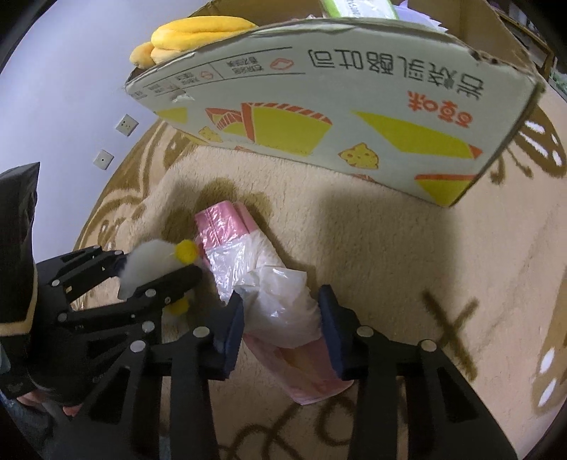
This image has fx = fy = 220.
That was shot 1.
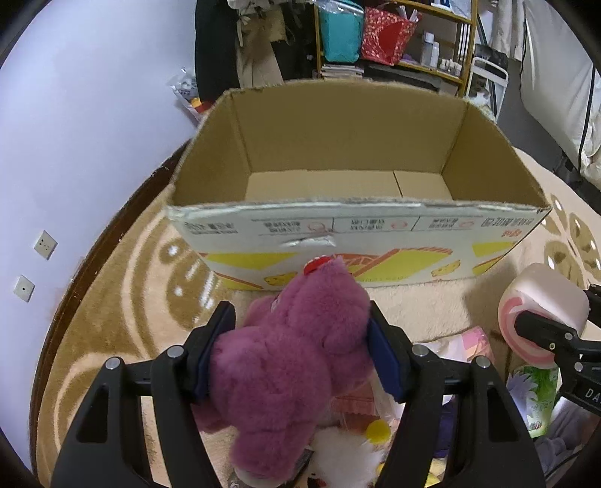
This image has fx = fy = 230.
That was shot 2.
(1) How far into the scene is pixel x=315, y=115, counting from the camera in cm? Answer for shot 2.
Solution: I'd estimate 19.1cm.
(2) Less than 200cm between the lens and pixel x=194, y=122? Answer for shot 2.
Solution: yes
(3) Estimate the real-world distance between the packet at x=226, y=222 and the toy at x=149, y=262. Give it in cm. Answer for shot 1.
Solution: 6.2cm
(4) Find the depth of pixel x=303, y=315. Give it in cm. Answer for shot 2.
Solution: The camera is 9.2cm from pixel x=303, y=315.
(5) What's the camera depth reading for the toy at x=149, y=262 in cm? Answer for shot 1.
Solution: I'd estimate 12.8cm.
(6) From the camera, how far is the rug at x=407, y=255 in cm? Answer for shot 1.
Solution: The rug at x=407, y=255 sits about 11.6cm away.
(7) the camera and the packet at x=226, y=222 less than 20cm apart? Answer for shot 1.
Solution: yes
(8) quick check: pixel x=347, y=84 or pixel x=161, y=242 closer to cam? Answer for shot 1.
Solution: Pixel x=347, y=84.
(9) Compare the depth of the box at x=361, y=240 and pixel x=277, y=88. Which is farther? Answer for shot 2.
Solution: The more distant is pixel x=277, y=88.
